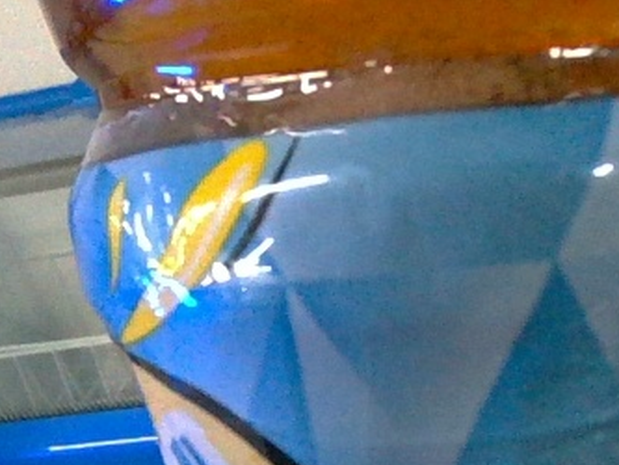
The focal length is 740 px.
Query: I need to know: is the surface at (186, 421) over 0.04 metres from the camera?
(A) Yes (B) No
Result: (A) Yes
